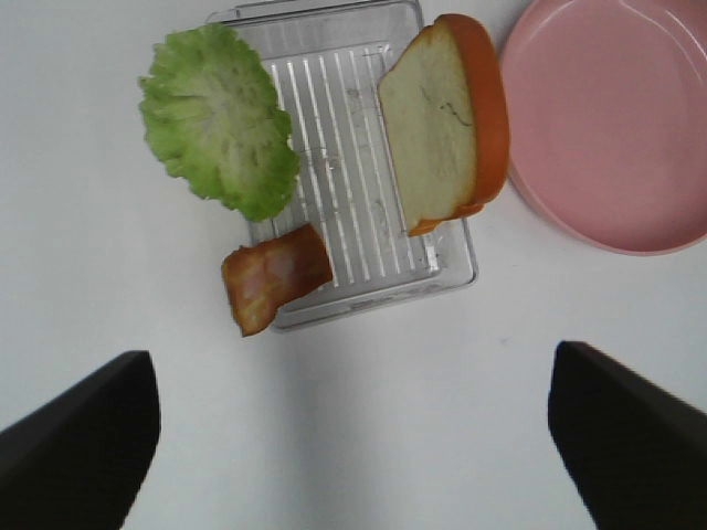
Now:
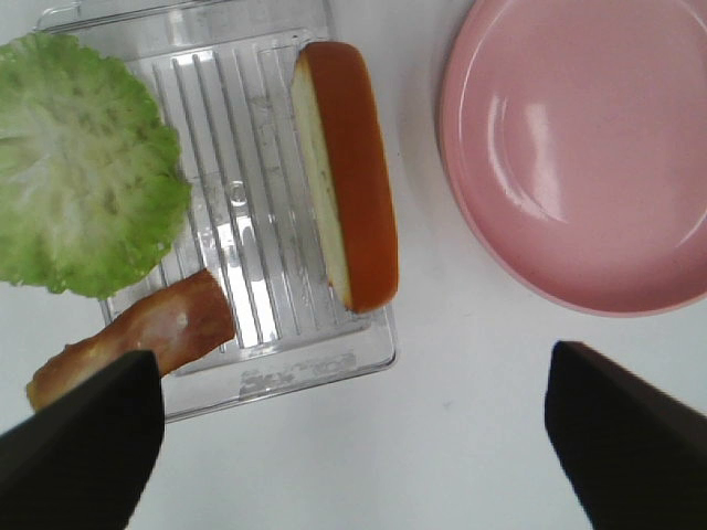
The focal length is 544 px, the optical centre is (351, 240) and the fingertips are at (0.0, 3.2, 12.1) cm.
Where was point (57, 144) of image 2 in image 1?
[225, 105]
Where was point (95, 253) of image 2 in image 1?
[248, 190]
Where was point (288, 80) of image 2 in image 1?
[377, 76]
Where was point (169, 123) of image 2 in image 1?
[283, 109]
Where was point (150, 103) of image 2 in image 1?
[274, 91]
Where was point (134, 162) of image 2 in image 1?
[266, 131]
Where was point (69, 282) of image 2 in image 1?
[236, 204]
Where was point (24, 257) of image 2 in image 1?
[207, 181]
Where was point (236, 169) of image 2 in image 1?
[334, 145]
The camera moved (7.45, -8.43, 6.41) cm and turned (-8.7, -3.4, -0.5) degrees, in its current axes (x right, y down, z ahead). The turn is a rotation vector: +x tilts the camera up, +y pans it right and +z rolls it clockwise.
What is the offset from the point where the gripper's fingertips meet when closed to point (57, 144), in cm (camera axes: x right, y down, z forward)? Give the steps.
In image 1: (225, 105)
Lens distortion: small
Corrected for the turn = (225, 105) rotated by (8.7, 3.4, 0.5) degrees = (255, 14)
Parallax in x = 255 - 57 = 198 px
Pixels from centre = 255 - 351 = -96 px
Depth = (focal length × move right - pixels from centre × move ahead) / parallax = (544 × 7.45 - (-96) × 6.41) / 198 = (4052.8 - (-615.36)) / 198 = 4668.16 / 198 = 23.6 cm
Right of the camera ≈ -12.6 cm
Down from the camera ≈ -4.1 cm
Offset = (right, down, depth) - fingertips = (-12.6, -4.1, 23.6) - (0.0, 3.2, 12.1) = (-12.6, -7.3, 11.5) cm
If I closed now, would that point be between the fingertips? no
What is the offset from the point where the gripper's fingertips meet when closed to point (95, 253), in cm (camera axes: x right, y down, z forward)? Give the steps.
In image 1: (248, 190)
Lens distortion: small
Corrected for the turn = (248, 190) rotated by (8.7, 3.4, 0.5) degrees = (280, 105)
Parallax in x = 280 - 95 = 185 px
Pixels from centre = 280 - 351 = -71 px
Depth = (focal length × move right - pixels from centre × move ahead) / parallax = (544 × 7.45 - (-71) × 6.41) / 185 = (4052.8 - (-455.11)) / 185 = 4507.91 / 185 = 24.4 cm
Right of the camera = (x - centre x) × depth / focal length = (95 - 351) × 24.4 / 544 = -11.5 cm
Down from the camera = (y - centre y) × depth / focal length = (253 - 240) × 24.4 / 544 = 0.6 cm
Offset = (right, down, depth) - fingertips = (-11.5, 0.6, 24.4) - (0.0, 3.2, 12.1) = (-11.5, -2.6, 12.3) cm
If I closed now, would that point be between the fingertips? no
